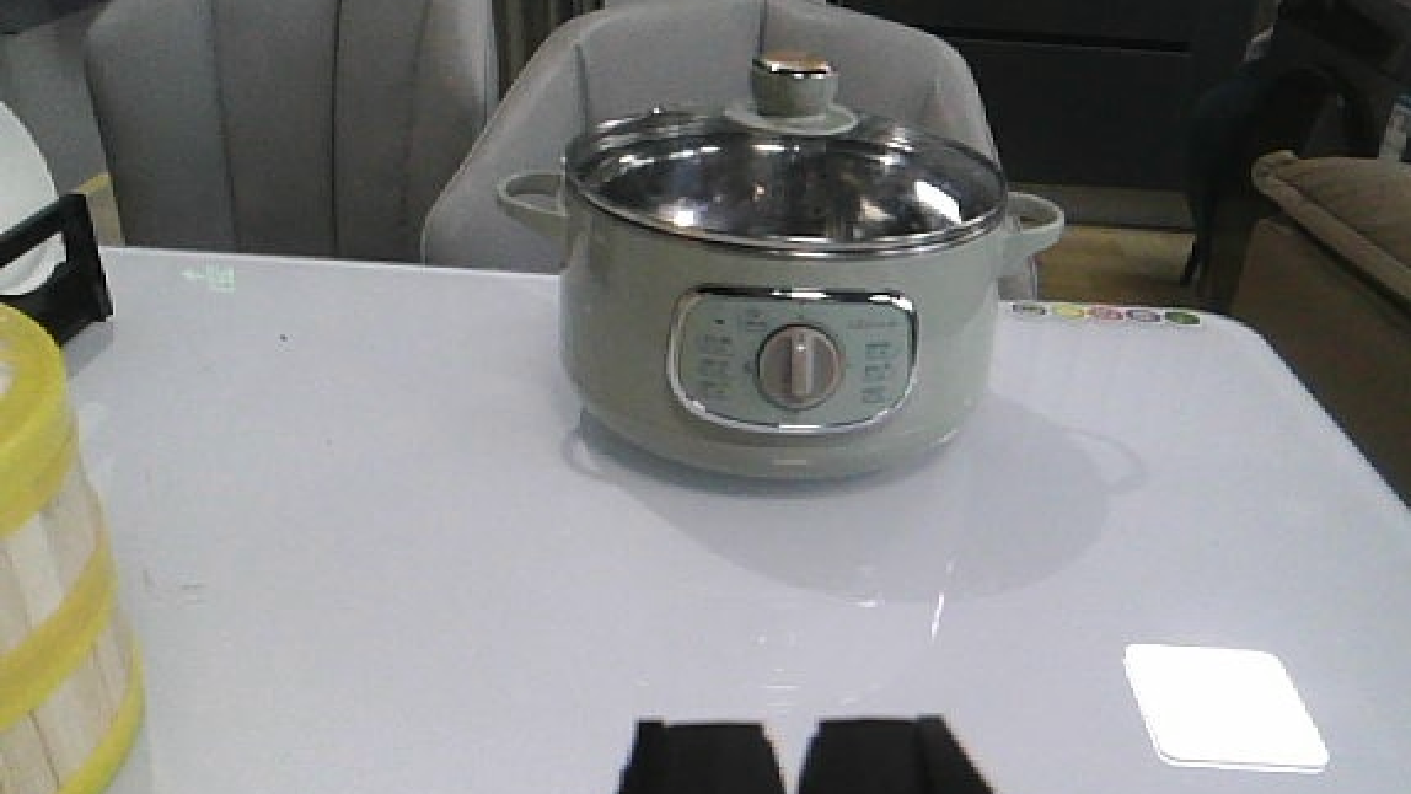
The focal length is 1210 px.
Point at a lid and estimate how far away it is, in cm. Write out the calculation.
Location: (790, 173)
Opposite edges: (603, 125), (1006, 186)
Size in pixels = sqrt((1006 - 603)**2 + (186 - 125)**2) = 408 px
True size ~ 22.5 cm
Depth = focal length * true size / size in pixels = 1210 * 22.5 / 408 = 66.7 cm
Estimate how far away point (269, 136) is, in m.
1.463
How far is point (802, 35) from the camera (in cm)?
98.3
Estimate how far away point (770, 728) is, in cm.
47.6
